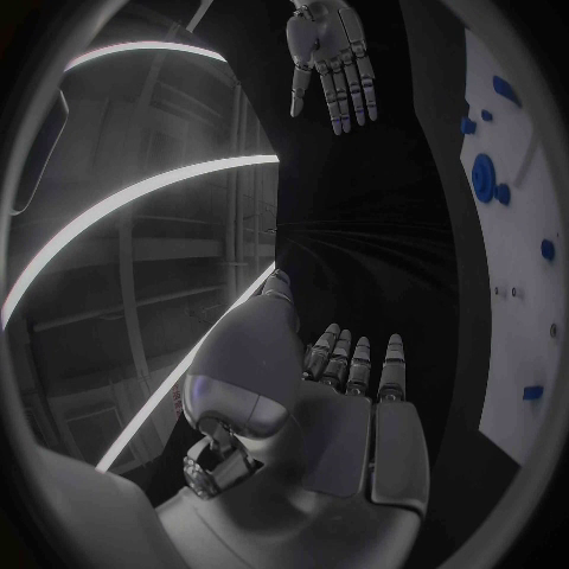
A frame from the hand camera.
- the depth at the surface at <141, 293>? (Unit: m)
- The camera is 1.511 m from the surface at <141, 293>.
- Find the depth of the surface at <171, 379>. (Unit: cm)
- About 107.9 cm.
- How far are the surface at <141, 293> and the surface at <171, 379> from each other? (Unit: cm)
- ~106.5 cm
